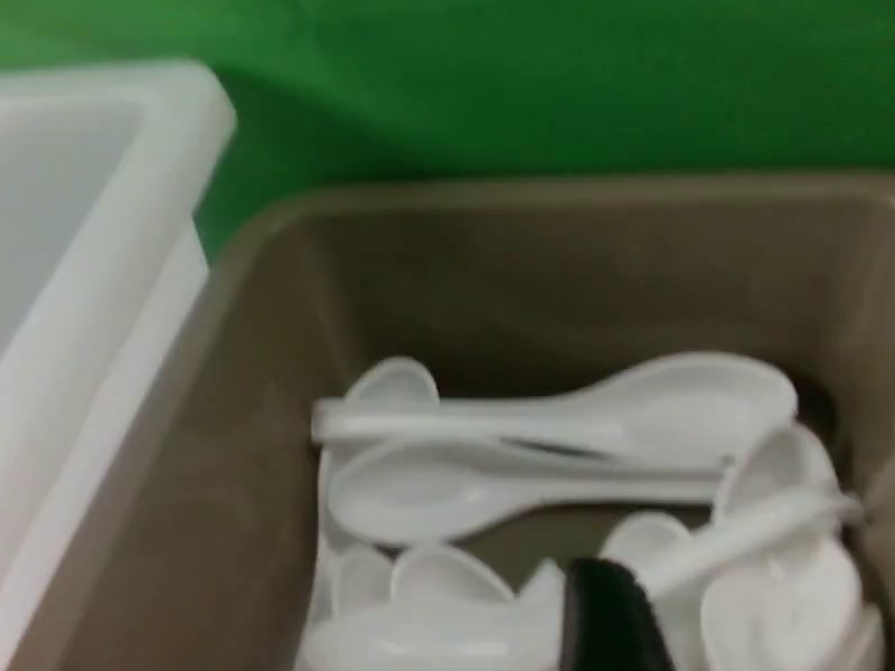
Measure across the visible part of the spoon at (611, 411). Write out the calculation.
Actual size ≈ 14.7 cm
Edges: (314, 411), (794, 411)
Size in the image = 794 - 314 = 480 px
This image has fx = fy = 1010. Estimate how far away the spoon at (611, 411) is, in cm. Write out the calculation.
Depth = focal length · actual size / size in the image = 1010 · 14.7 / 480 = 30.9 cm
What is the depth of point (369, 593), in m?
0.288
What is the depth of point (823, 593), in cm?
24.9
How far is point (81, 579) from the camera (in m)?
0.245
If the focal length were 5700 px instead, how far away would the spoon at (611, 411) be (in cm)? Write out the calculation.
Depth = focal length · actual size / size in the image = 5700 · 14.7 / 480 = 174.6 cm
